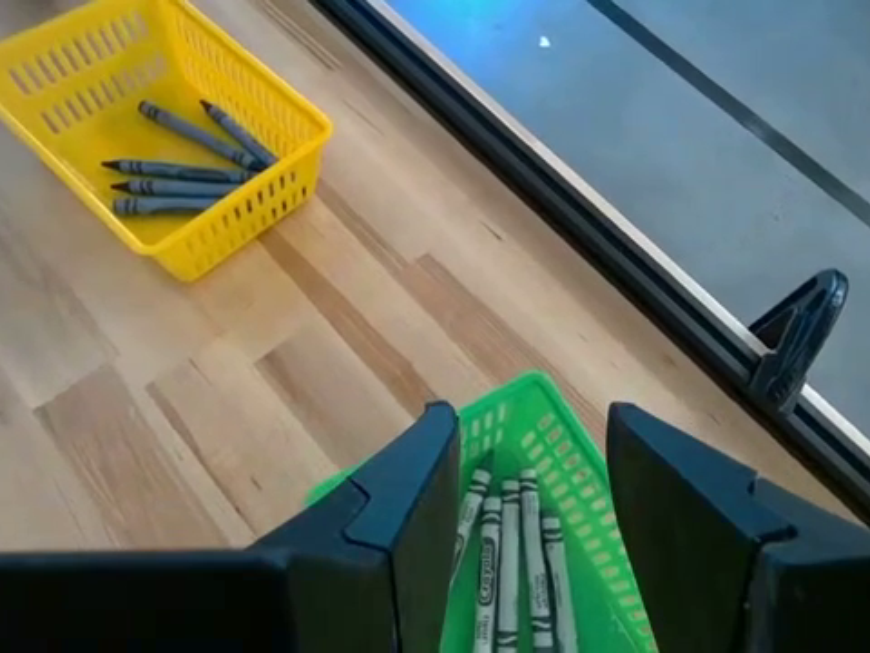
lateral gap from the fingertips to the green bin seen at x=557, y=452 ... 2.1 cm right
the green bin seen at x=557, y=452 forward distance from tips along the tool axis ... 13.4 cm
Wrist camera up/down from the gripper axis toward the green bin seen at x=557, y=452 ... Down
